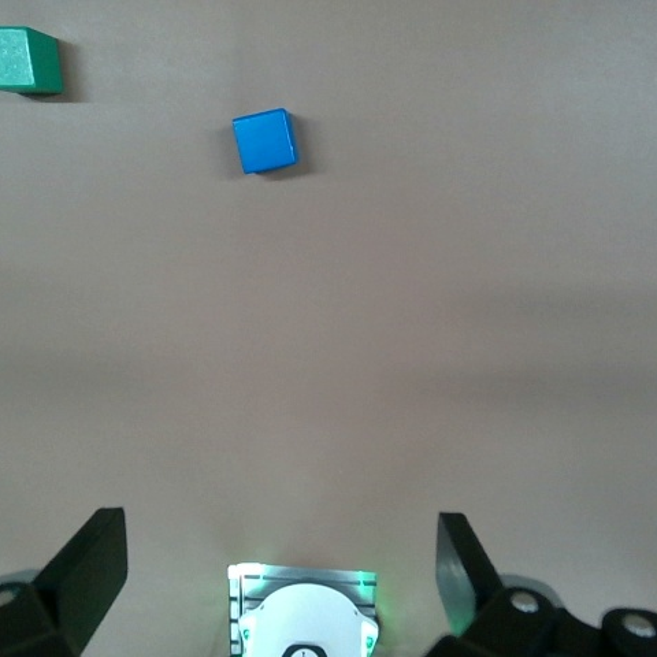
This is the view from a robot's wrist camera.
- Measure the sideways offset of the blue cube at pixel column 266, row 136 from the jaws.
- 3.7 centimetres left
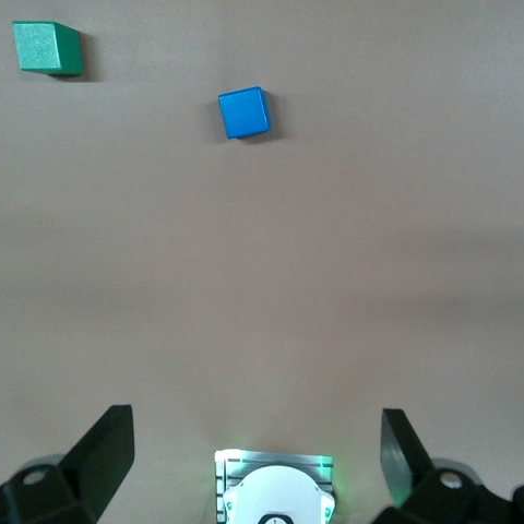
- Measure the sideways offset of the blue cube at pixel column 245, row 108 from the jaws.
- 3.7 centimetres left
